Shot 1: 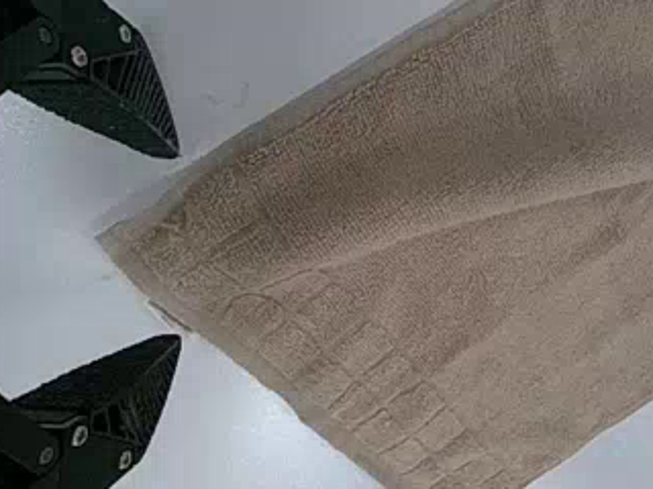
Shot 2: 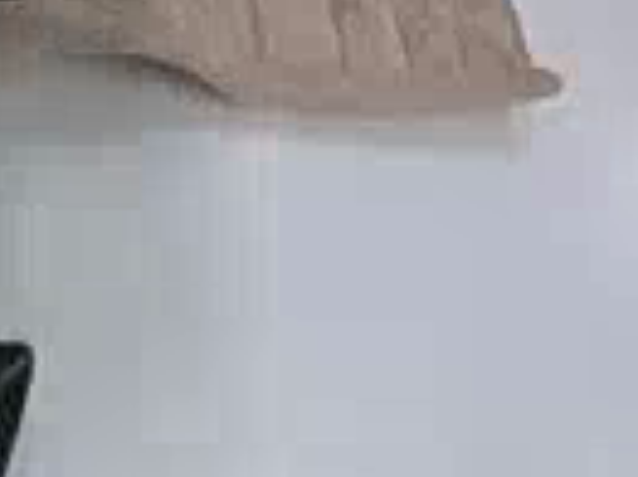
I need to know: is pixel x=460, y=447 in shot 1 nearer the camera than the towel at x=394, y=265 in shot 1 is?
Nope.

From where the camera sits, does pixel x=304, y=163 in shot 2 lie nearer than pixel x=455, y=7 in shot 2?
Yep.

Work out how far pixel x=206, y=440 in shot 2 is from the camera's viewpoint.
Maybe 233 mm.

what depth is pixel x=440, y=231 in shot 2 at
305 mm, roughly.

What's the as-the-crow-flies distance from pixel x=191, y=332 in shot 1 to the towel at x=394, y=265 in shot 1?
~110 mm

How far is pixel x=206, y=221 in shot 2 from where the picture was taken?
247 mm.

